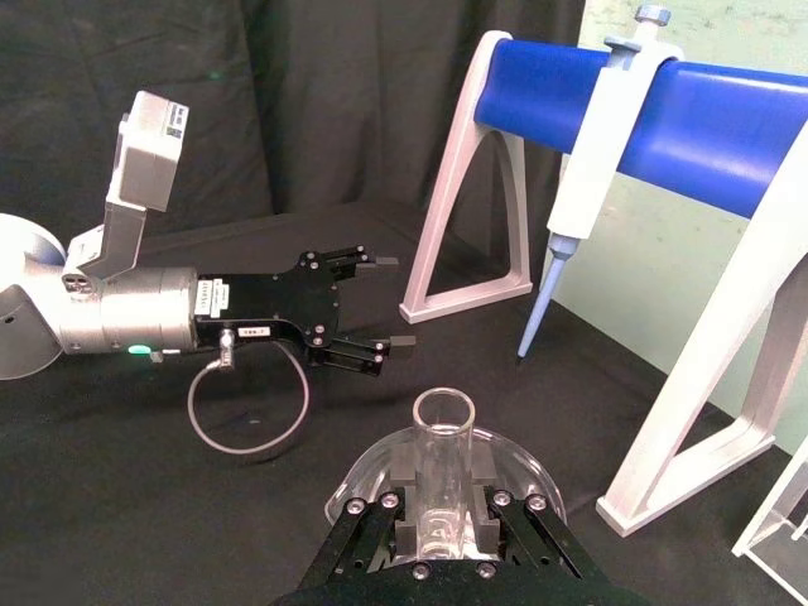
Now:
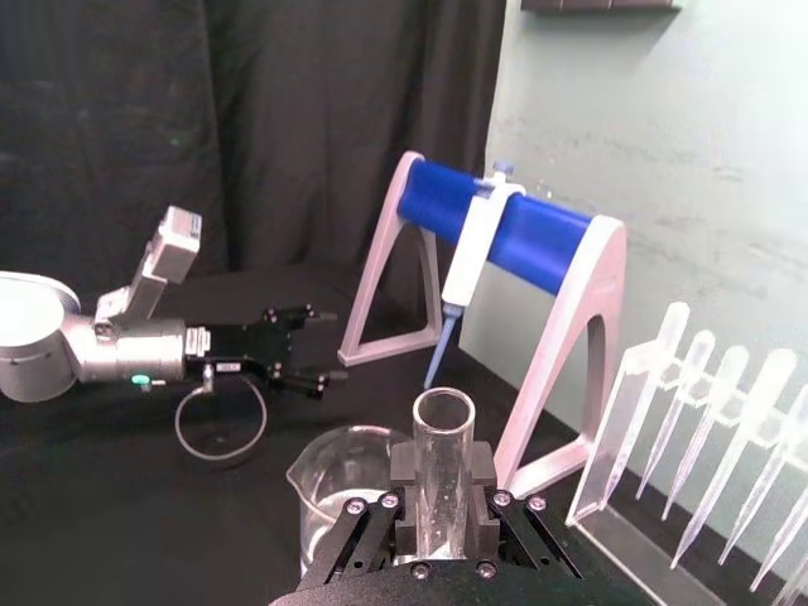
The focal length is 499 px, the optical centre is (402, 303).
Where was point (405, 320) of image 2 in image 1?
[480, 266]
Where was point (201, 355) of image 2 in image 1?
[216, 316]
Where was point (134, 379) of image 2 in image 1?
[131, 350]
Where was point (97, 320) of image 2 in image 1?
[67, 270]
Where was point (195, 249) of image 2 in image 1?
[175, 155]
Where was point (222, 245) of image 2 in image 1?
[263, 184]
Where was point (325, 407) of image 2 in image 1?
[386, 381]
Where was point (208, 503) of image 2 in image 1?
[236, 509]
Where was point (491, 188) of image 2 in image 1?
[634, 51]
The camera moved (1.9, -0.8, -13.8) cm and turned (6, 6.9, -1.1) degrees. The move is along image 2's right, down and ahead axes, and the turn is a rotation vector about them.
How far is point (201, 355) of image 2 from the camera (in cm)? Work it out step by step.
Match in image 1: (216, 316)
Lens distortion: small
Without the rotation = (216, 316) rotated by (-6, -6.9, 1.1) degrees = (141, 366)
Shift in x = 141 - 201 = -60 px
Pixels from centre = 141 - 402 = -261 px
Depth = (focal length * move right - pixels from centre * move ahead) / shift = (499 * 1.9 - (-261) * (-13.8)) / (-60) = (948.1 - 3601.8) / (-60) = -2653.7 / (-60) = 44.2 cm
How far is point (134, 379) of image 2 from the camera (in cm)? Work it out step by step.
Match in image 1: (131, 350)
Lens distortion: small
Without the rotation = (131, 350) rotated by (-6, -6.9, 1.1) degrees = (41, 403)
Shift in x = 41 - 134 = -93 px
Pixels from centre = 41 - 402 = -361 px
Depth = (focal length * move right - pixels from centre * move ahead) / shift = (499 * 1.9 - (-361) * (-13.8)) / (-93) = (948.1 - 4981.8) / (-93) = -4033.7 / (-93) = 43.4 cm
